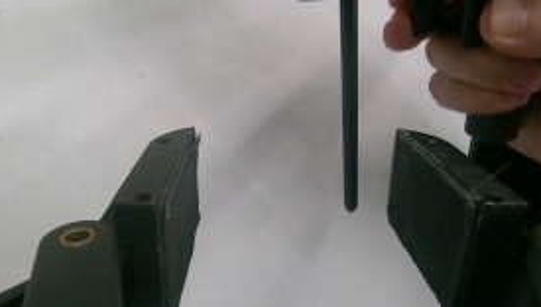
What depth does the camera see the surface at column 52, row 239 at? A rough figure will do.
7 cm
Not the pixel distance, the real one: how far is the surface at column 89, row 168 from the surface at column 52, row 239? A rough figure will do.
10 cm
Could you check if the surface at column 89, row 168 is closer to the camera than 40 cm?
yes
